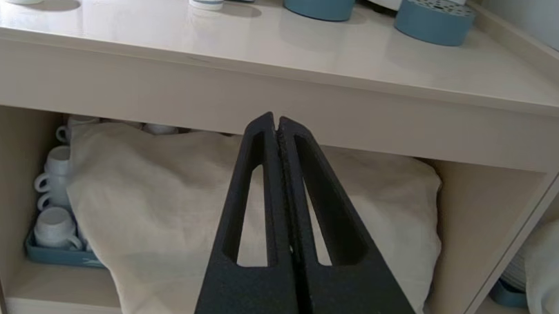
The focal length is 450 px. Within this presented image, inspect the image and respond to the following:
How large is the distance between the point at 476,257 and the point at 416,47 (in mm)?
384

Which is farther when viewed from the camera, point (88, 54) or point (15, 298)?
point (15, 298)

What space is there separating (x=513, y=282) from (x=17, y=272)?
97.1cm

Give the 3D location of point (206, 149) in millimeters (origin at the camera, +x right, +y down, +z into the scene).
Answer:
(-136, -16, 849)

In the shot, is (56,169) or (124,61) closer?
(124,61)

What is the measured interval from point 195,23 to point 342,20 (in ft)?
0.88

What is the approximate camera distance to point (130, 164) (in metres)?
0.81

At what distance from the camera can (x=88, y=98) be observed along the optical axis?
0.55 m

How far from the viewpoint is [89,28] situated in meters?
0.53

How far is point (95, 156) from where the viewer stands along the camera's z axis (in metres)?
0.81

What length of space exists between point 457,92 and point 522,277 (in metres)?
0.56

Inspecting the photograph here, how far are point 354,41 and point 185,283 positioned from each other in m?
0.51

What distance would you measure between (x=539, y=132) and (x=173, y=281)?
625mm

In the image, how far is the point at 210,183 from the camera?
0.81 metres

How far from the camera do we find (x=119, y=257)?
30.80 inches

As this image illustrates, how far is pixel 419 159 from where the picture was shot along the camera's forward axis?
3.207 ft

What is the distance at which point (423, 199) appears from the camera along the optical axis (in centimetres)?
90.6

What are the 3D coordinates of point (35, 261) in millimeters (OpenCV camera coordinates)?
(-451, 193, 809)

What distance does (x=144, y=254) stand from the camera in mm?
800

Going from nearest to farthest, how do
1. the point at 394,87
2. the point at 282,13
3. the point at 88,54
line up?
the point at 88,54
the point at 394,87
the point at 282,13

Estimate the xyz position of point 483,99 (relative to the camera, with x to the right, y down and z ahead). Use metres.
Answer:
(0.255, -0.074, 0.595)

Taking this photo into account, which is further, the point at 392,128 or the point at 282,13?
the point at 282,13

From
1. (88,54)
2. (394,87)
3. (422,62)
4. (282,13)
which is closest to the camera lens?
(88,54)
